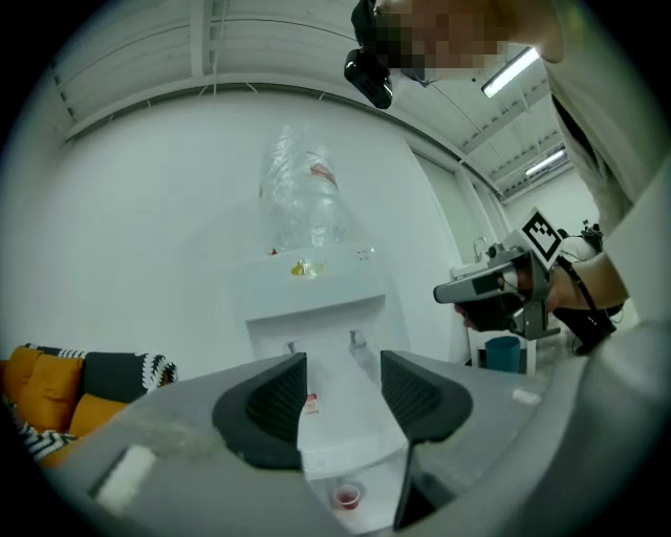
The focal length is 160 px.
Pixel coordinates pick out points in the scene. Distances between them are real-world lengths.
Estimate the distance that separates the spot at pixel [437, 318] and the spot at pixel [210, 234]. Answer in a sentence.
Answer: The vector from the spot at pixel [437, 318] to the spot at pixel [210, 234] has a length of 1258 millimeters.
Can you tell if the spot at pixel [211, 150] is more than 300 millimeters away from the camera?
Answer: Yes.
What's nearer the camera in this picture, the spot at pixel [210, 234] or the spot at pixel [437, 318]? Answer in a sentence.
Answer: Checking the spot at pixel [210, 234] against the spot at pixel [437, 318], the one with less depth is the spot at pixel [210, 234].
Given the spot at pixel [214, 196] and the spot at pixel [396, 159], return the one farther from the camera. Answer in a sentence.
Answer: Of the spot at pixel [214, 196] and the spot at pixel [396, 159], the one sitting further away is the spot at pixel [396, 159].
